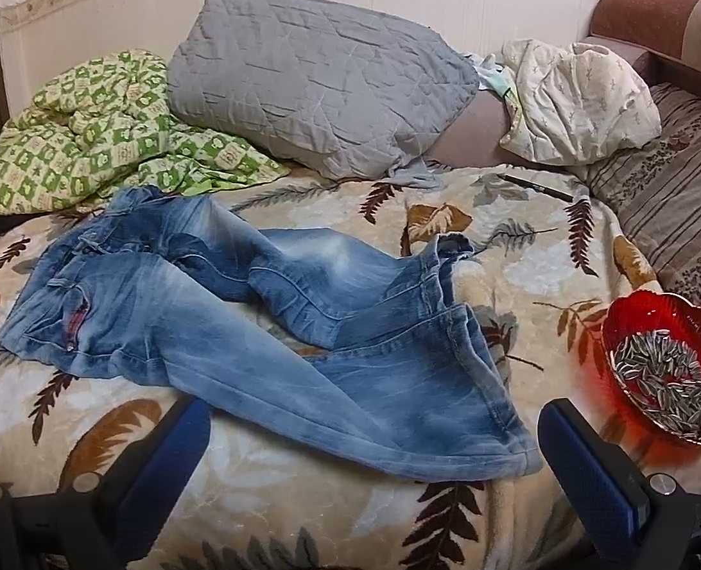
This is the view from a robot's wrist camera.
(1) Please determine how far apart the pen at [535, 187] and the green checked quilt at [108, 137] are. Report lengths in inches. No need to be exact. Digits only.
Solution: 31
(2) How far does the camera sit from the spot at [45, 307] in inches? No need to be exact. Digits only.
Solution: 14
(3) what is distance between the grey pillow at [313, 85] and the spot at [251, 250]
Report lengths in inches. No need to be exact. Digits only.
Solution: 15
